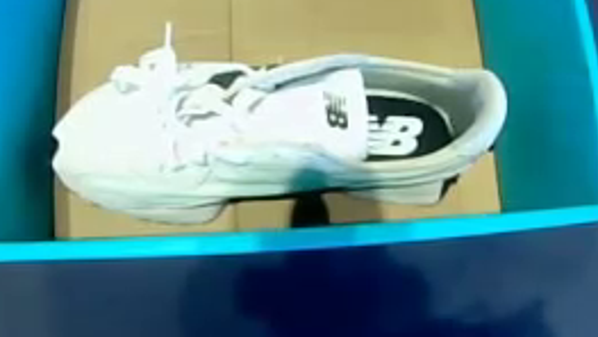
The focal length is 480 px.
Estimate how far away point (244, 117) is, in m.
0.26
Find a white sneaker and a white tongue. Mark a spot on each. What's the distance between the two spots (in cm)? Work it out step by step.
White sneaker: pixel (169, 142), depth ~ 26.0 cm
White tongue: pixel (321, 114), depth ~ 25.6 cm
Difference across the image ~ 8.7 cm
Depth difference = 26.0 - 25.6 = 0.4 cm
Distance = sqrt(difference across the image**2 + depth difference**2) = sqrt(8.7**2 + 0.4**2) = 8.7 cm
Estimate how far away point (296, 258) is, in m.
0.35
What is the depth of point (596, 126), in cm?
24.8
